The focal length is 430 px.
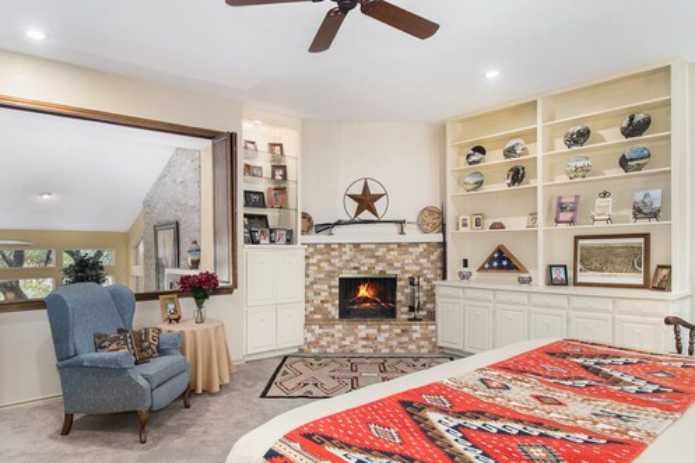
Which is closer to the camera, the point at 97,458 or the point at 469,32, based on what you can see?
the point at 97,458

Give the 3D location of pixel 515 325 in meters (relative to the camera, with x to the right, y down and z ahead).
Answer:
(1.68, 0.95, 4.43)

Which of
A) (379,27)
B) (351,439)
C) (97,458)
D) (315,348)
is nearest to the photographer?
(351,439)

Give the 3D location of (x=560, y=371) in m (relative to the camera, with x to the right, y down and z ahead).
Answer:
(0.92, 0.61, 1.91)

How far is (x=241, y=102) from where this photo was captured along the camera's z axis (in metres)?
4.71

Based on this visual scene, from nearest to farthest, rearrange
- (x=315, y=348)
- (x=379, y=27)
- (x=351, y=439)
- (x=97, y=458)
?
(x=351, y=439) → (x=97, y=458) → (x=379, y=27) → (x=315, y=348)

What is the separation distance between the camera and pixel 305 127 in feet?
18.6

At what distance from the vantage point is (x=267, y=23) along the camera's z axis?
306cm

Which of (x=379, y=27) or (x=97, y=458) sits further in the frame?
(x=379, y=27)

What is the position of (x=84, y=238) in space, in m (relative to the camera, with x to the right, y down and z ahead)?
(-2.44, 0.07, 3.91)

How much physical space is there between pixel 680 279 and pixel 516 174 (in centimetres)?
178

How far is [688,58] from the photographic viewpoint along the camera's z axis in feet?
12.6

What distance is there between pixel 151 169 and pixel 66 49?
4.29 ft

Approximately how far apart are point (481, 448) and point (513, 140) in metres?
4.36

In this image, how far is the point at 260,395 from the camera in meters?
3.60

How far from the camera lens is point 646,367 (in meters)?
1.97

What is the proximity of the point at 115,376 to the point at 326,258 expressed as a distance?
3026mm

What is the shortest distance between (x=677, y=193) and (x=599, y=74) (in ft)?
4.16

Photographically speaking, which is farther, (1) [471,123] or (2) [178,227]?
(1) [471,123]

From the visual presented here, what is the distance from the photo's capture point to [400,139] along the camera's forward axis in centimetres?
570

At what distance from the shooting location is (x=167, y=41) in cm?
331

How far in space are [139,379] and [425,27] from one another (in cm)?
278

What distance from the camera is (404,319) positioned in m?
5.38
